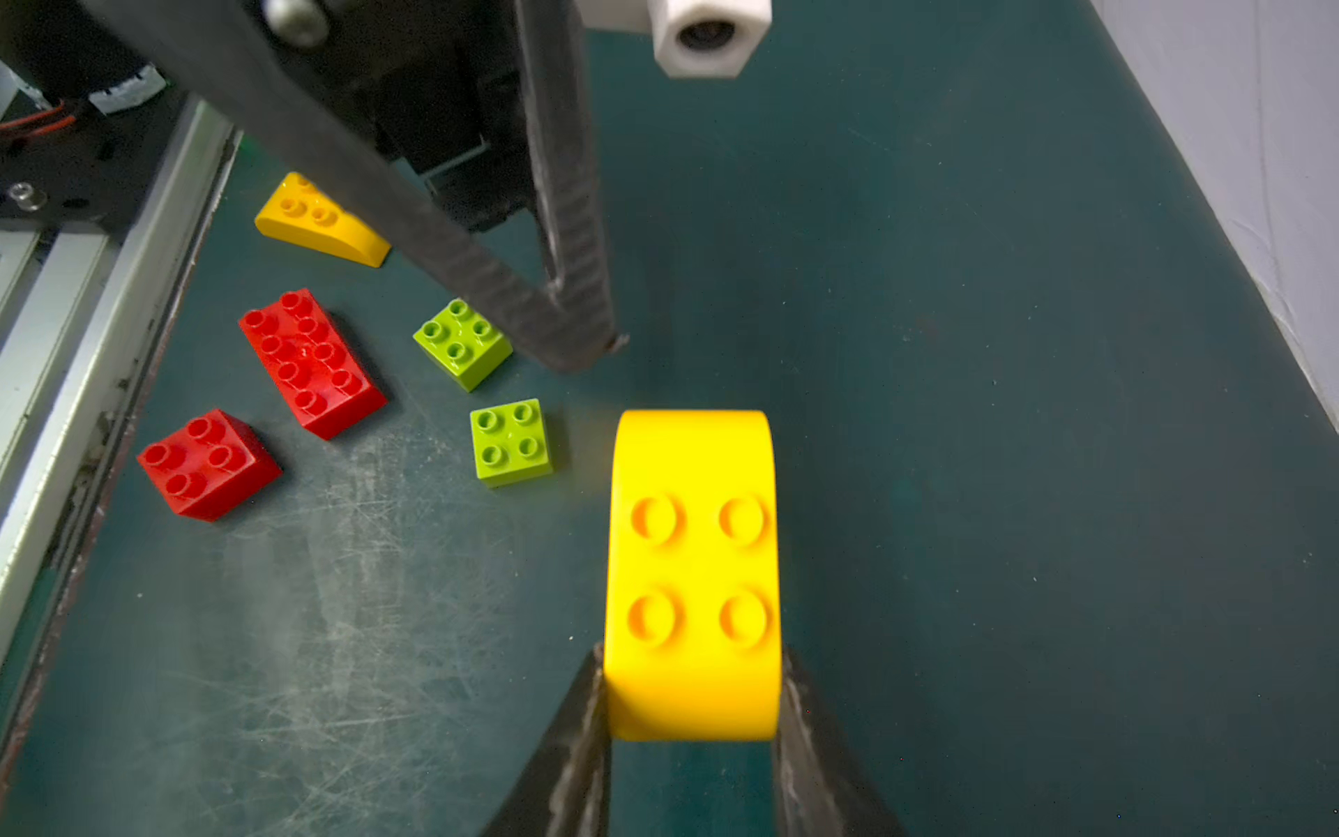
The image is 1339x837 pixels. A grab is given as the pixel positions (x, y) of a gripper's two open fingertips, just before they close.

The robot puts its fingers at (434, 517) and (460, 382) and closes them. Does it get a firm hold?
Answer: No

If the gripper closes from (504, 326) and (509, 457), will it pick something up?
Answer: No

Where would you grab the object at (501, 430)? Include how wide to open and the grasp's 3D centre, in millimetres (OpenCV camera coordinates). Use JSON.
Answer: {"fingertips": [[457, 460], [568, 438]], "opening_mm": 56, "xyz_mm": [-83, 18, 243]}

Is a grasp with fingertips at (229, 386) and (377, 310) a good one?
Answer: Yes

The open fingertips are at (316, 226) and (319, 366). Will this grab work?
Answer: No

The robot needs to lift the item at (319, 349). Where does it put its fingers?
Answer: [[263, 399], [372, 338]]

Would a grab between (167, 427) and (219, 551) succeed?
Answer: Yes

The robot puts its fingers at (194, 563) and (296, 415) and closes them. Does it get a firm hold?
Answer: No

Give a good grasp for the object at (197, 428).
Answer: [[142, 435], [299, 509]]

